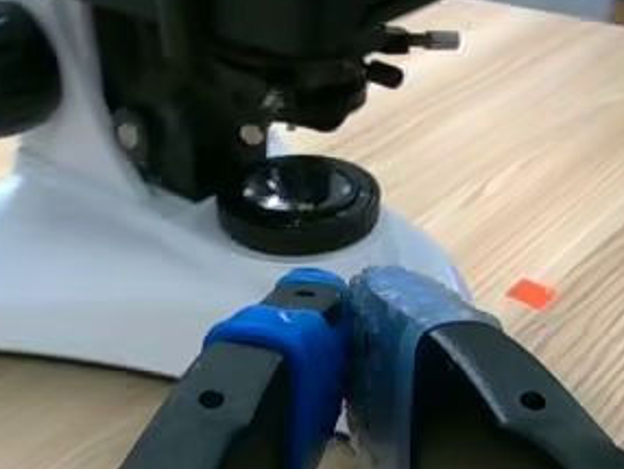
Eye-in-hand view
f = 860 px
(1) how far behind pixel <352, 195>, depth-wise, is pixel <598, 142>? Report lengths in inches. Answer in JSON.
Solution: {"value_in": 9.7}
(2) What's the depth of the microscope at <201, 105> in this frame? Report lengths in inches. Answer in JSON.
Solution: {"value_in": 13.1}
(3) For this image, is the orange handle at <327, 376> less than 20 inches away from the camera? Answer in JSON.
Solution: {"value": null}
